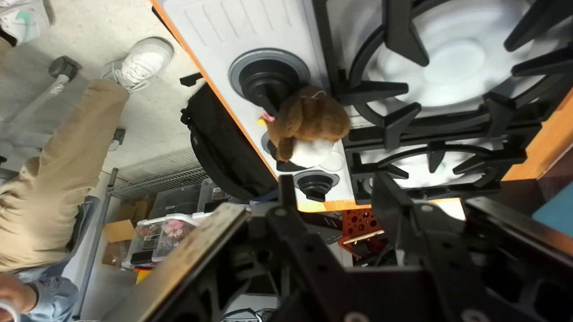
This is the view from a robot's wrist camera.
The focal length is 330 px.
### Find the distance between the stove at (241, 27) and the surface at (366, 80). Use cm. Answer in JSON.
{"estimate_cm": 8.5}

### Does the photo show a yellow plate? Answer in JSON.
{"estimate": false}

